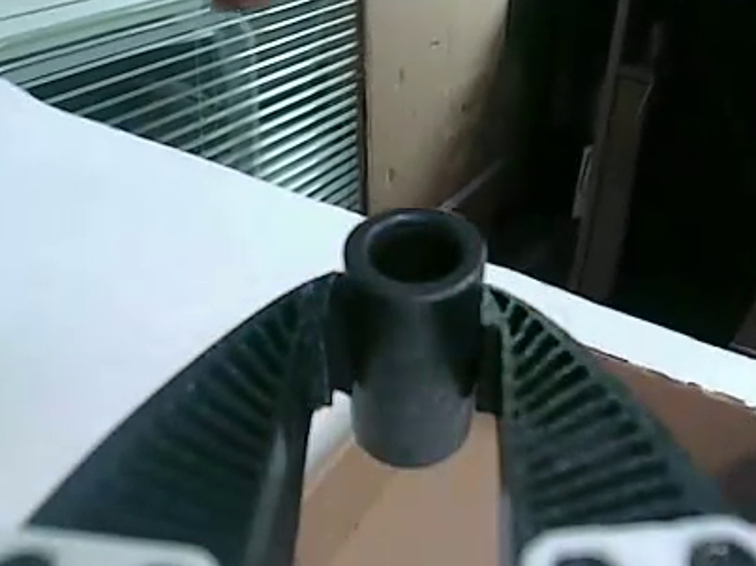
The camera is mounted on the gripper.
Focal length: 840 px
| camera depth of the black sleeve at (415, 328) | 0.120 m |
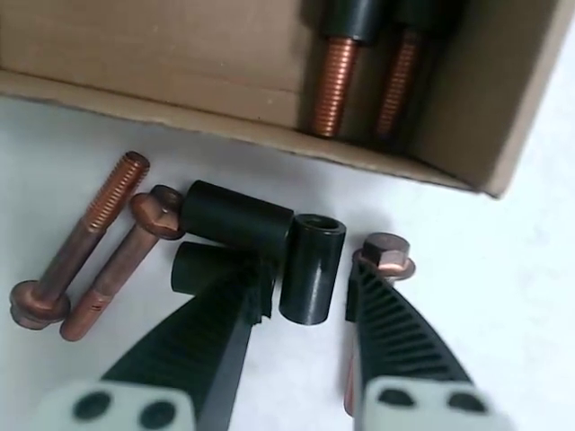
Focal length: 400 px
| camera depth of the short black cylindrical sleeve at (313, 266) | 0.125 m |
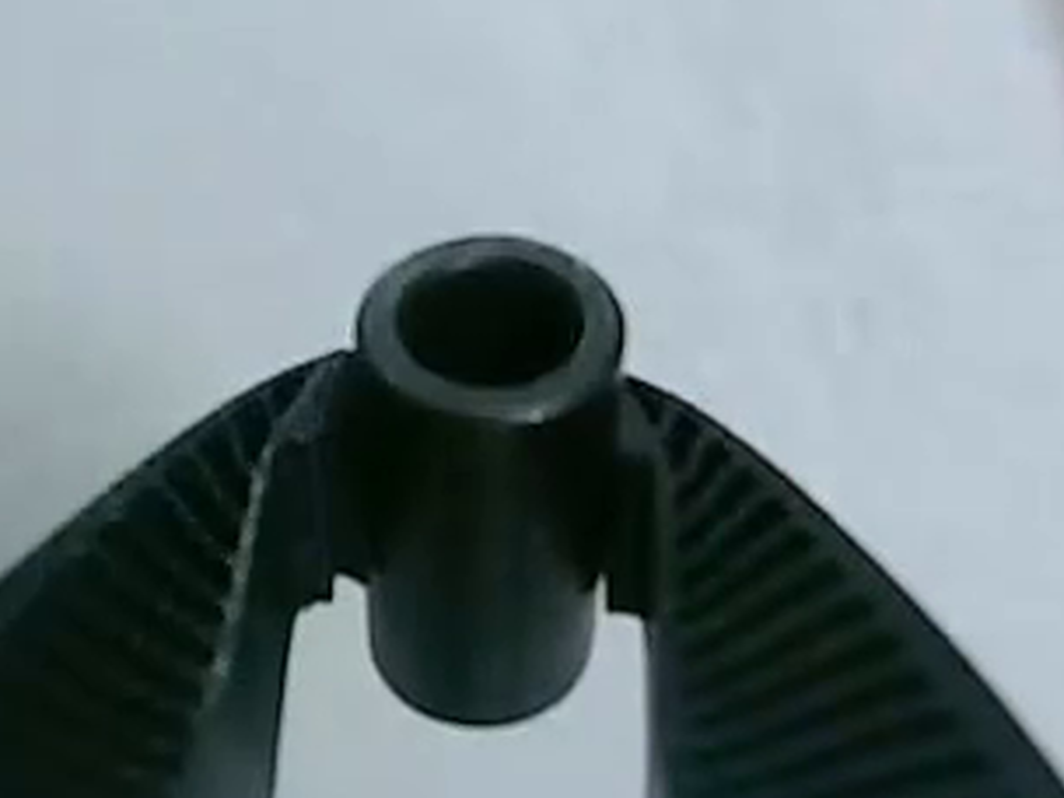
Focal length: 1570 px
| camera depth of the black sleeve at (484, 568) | 0.125 m |
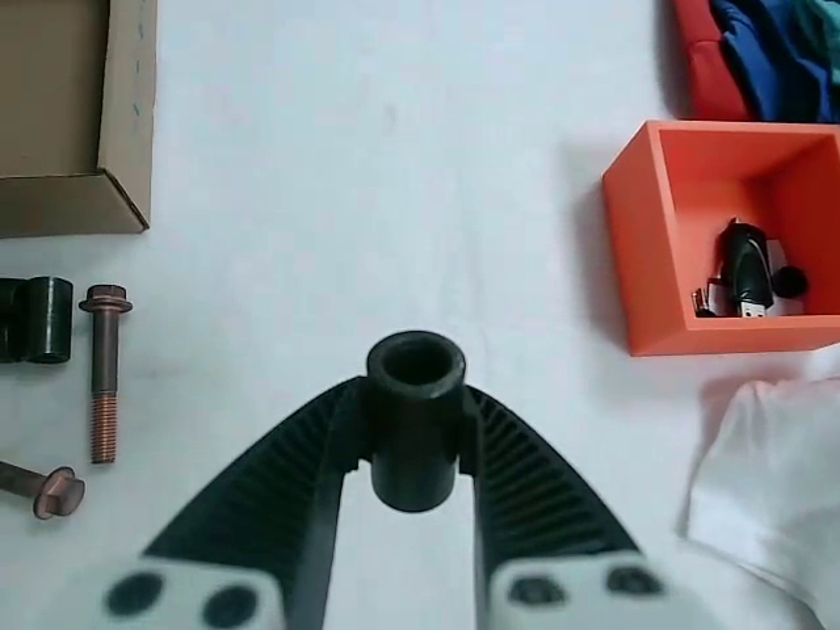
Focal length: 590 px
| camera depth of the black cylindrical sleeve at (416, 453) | 0.127 m |
